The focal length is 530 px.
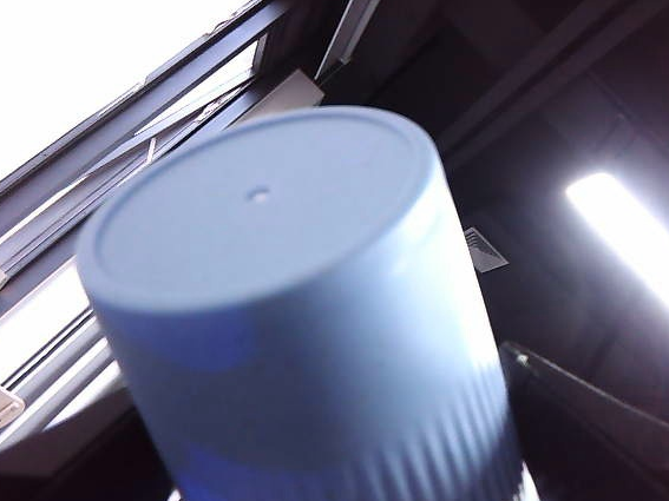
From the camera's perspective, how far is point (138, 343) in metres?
0.076

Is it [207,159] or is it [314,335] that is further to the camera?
[207,159]

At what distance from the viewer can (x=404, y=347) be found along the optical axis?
7.7 centimetres

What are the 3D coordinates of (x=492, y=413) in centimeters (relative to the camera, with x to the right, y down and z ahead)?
(2.7, 2.8, 9.1)

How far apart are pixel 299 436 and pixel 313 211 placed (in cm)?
3.3

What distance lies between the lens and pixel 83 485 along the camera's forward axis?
0.277ft

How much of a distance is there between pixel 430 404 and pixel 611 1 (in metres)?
2.443

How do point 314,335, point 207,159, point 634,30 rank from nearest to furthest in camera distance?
point 314,335 < point 207,159 < point 634,30

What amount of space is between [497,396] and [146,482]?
2.69 inches

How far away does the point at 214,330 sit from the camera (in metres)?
0.072

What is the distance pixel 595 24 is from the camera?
2188 mm

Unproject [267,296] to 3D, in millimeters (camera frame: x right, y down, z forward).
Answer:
(-9, 6, 70)

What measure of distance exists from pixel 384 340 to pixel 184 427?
34 millimetres

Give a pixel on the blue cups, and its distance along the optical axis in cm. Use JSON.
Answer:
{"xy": [305, 348], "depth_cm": 7.3}

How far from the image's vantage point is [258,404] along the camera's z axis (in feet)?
0.250

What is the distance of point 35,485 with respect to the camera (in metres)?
0.074

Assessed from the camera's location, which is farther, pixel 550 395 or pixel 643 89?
pixel 643 89

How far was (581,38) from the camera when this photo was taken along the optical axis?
7.502ft
